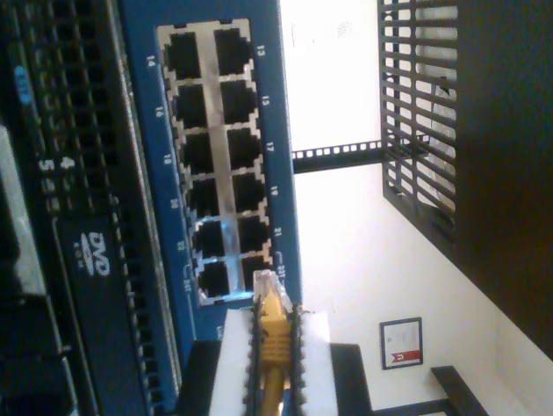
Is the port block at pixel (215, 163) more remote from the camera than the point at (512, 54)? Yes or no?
no
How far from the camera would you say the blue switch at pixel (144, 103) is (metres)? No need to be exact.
The photo places the blue switch at pixel (144, 103) at a depth of 0.15 m.
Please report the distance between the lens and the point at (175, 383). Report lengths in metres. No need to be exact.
From the viewpoint of this photo, the point at (175, 383) is 0.17 m away.
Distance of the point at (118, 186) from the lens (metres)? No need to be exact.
Looking through the camera, the point at (118, 186) is about 0.15 m away.
